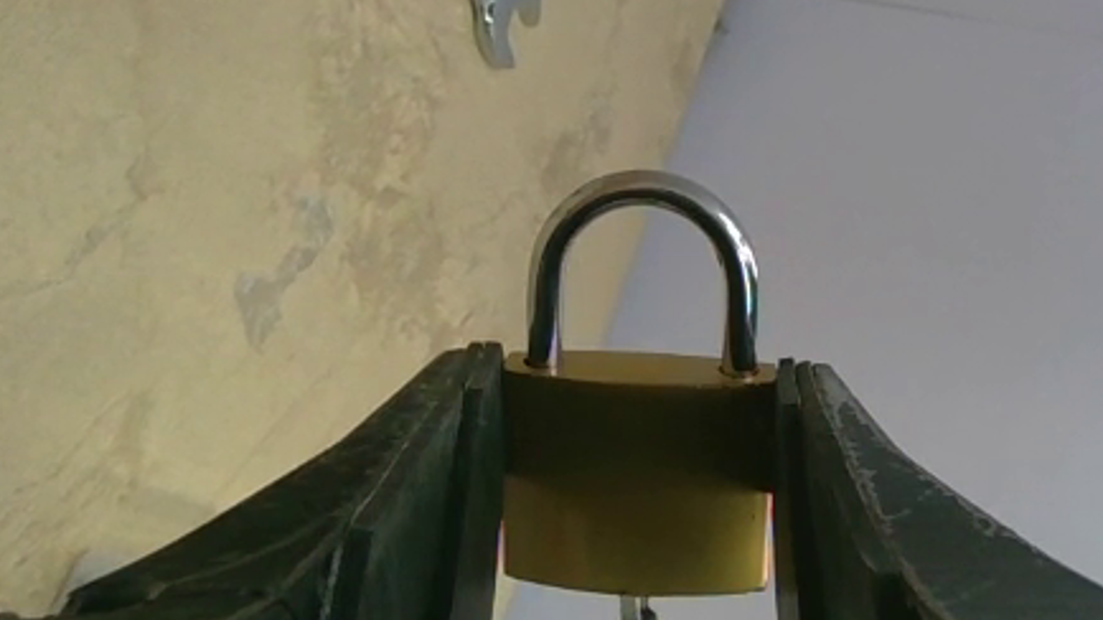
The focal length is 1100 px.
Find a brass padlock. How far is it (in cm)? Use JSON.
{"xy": [634, 425], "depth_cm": 14.2}
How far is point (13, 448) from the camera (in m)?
0.29
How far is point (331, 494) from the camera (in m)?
0.09
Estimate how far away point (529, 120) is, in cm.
54.9
